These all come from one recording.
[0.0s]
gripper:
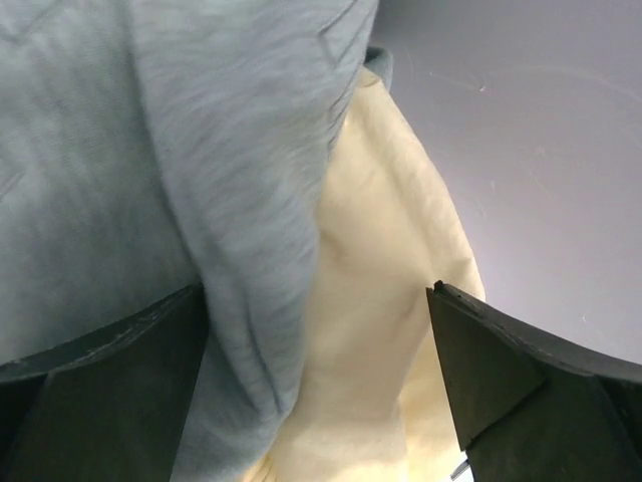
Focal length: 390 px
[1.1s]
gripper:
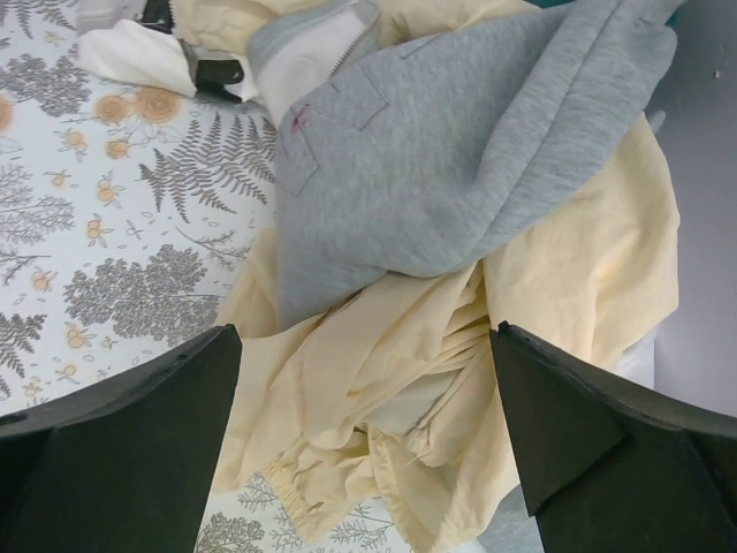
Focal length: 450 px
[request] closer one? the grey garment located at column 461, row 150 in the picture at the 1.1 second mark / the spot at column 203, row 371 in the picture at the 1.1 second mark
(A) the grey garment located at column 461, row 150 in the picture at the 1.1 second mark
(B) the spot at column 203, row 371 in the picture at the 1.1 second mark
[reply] (B) the spot at column 203, row 371 in the picture at the 1.1 second mark
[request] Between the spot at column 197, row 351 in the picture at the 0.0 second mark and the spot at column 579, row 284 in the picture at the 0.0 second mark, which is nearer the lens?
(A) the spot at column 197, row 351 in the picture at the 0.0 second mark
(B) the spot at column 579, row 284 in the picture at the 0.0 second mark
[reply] (A) the spot at column 197, row 351 in the picture at the 0.0 second mark
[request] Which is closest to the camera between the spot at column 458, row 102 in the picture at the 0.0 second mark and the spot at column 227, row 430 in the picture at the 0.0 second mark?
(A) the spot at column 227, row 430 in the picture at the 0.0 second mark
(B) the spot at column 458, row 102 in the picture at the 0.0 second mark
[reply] (A) the spot at column 227, row 430 in the picture at the 0.0 second mark
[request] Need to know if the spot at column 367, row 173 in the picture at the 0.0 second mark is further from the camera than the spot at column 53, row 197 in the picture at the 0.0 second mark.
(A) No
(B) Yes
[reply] (B) Yes
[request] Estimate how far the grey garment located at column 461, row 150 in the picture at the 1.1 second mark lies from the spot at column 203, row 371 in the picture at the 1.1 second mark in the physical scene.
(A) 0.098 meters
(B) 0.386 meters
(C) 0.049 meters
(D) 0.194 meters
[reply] (D) 0.194 meters
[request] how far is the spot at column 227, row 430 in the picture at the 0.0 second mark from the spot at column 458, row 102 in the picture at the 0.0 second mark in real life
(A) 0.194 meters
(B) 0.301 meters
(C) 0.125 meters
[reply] (A) 0.194 meters
